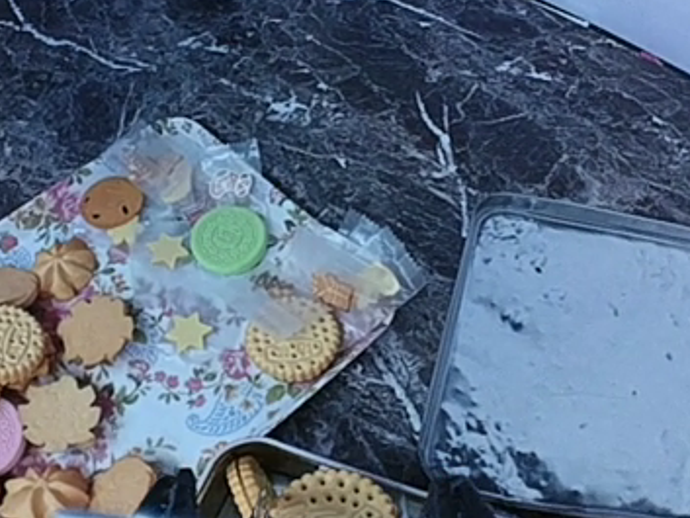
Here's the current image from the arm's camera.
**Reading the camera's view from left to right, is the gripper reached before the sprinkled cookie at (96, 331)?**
no

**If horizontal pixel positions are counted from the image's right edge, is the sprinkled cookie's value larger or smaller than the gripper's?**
larger

